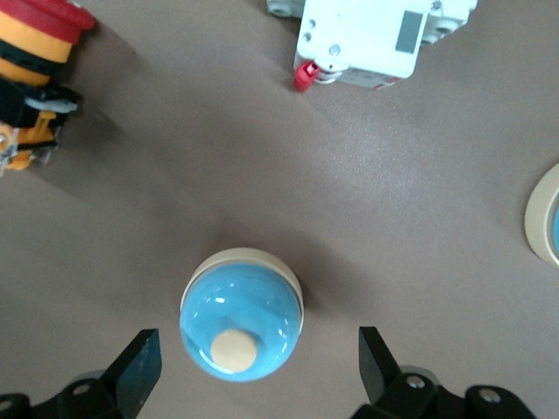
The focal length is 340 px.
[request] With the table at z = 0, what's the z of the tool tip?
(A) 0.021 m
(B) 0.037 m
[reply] (A)
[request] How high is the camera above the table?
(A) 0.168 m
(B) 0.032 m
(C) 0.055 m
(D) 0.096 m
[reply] (A)
